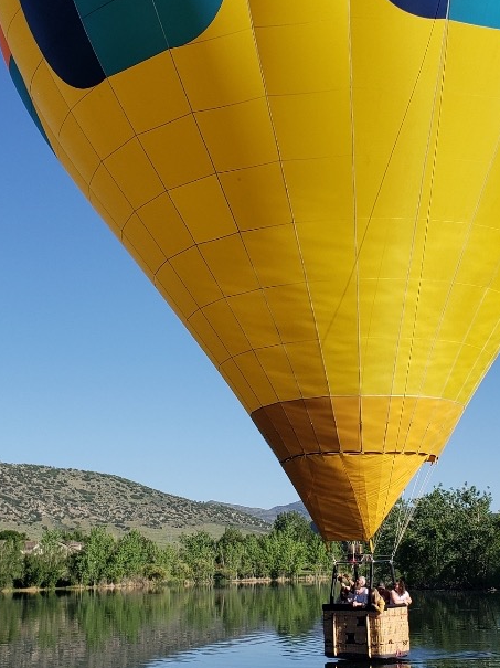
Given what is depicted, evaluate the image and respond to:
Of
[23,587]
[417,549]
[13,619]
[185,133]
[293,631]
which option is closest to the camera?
[185,133]

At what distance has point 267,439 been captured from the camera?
11266 millimetres

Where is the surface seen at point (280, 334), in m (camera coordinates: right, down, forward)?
(0.33, 0.00, 10.36)

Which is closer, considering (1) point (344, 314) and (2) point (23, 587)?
(1) point (344, 314)

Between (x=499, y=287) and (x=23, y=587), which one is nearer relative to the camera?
(x=499, y=287)

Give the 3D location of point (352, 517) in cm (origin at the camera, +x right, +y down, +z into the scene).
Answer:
(114, 201, 1100)

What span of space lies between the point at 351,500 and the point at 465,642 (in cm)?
1021

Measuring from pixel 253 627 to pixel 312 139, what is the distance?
19810 millimetres

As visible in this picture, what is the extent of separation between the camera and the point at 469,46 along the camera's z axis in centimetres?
939

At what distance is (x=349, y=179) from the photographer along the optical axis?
9624 millimetres

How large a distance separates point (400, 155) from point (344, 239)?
101 centimetres

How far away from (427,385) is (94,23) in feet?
17.0

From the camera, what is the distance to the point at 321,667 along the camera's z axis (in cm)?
1671

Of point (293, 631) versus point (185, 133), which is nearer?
point (185, 133)

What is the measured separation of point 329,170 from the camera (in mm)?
9601

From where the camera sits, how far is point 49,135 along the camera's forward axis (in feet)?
39.7

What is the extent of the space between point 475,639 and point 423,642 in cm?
115

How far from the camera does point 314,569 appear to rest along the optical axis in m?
70.4

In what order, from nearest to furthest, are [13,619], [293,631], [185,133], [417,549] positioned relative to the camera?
[185,133] < [293,631] < [13,619] < [417,549]

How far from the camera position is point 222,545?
72.6m

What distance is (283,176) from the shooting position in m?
9.69

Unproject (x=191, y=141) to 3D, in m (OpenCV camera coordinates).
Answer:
(-0.59, -1.95, 9.93)

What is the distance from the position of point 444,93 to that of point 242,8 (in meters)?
2.14
